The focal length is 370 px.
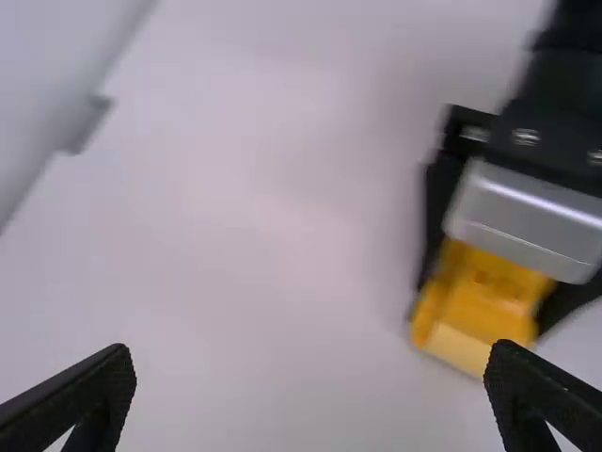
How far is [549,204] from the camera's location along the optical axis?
0.099 meters

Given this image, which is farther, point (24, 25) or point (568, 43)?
point (24, 25)

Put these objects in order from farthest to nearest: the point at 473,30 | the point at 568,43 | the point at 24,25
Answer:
the point at 24,25 → the point at 473,30 → the point at 568,43

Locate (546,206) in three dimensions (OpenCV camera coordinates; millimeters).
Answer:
(64, -6, 99)

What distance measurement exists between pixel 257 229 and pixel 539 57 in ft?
0.632

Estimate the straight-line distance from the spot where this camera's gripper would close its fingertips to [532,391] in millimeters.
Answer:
50

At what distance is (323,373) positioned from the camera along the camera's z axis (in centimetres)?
22.7

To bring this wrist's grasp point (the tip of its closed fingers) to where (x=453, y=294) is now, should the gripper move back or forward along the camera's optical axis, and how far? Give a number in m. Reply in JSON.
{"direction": "forward", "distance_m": 0.096}

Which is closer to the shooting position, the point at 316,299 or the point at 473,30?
the point at 316,299

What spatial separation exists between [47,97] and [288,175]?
0.855 feet

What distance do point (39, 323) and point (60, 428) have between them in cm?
28.3

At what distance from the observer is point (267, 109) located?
0.303m

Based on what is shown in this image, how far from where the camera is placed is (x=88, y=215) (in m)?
0.315

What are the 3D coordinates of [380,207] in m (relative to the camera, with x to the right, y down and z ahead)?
(0.049, -0.015, 0.252)

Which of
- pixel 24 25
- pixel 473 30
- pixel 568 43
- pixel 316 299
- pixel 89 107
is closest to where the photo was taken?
pixel 568 43

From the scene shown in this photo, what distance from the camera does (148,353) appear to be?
260 millimetres

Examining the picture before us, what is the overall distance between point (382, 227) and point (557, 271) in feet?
0.446

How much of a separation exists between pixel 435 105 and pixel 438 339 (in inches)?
6.56

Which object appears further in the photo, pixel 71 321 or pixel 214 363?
pixel 71 321

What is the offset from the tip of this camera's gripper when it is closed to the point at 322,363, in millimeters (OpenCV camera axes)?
(8, 49, 134)

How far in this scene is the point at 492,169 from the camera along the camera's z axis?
0.110 m

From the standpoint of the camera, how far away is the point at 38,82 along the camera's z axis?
33.8cm

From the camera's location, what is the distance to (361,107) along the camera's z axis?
28.1 cm

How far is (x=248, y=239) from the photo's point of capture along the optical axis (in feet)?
0.883

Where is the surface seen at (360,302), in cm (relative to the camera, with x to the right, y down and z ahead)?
(3.3, 4.7, 23.5)

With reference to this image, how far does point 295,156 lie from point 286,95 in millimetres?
59

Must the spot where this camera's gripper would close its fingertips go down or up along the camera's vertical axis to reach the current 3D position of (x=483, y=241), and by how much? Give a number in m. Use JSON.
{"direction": "up", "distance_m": 0.030}
